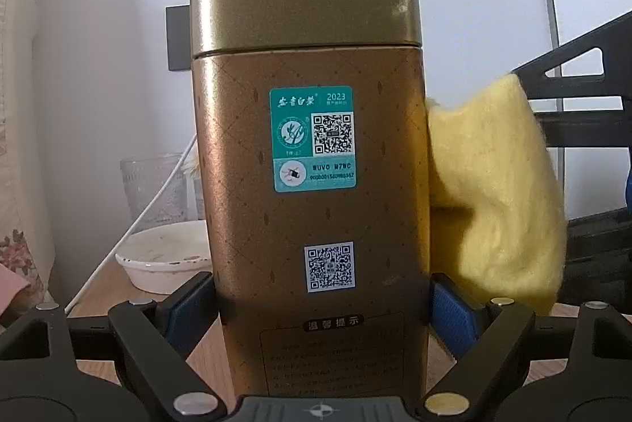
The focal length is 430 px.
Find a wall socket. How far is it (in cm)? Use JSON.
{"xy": [176, 16], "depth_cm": 53.1}
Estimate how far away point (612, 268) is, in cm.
14.3
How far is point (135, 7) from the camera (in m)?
0.519
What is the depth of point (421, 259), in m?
0.119
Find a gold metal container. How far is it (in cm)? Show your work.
Pixel: (312, 124)
Edge pixels: (204, 186), (428, 176)
Span in the image = sqrt((428 - 204)**2 + (186 - 176)**2) = 224 px
Real span ~ 6.1 cm
Distance from the camera = focal length * real span / span in the image = 430 * 6.1 / 224 = 11.7 cm
